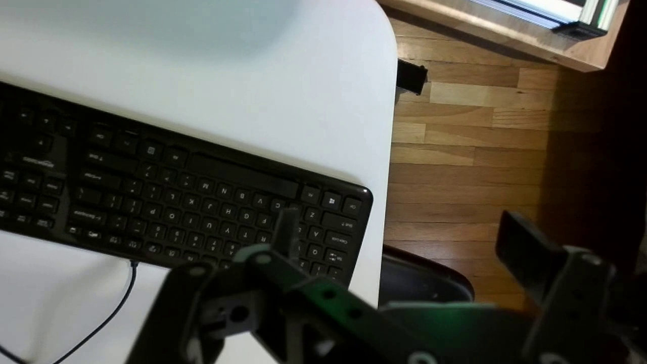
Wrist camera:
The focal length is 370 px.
Say the depth of the spot at x=155, y=138.
Answer:
It's 37.2 cm away.
Which is closer to where the photo was taken from, the spot at x=194, y=296 or the spot at x=263, y=128?
Answer:
The spot at x=194, y=296, by the look of it.
Please estimate how far the keyboard at x=222, y=202 lies from the spot at x=194, y=296.
Answer:
About 29.9 cm.
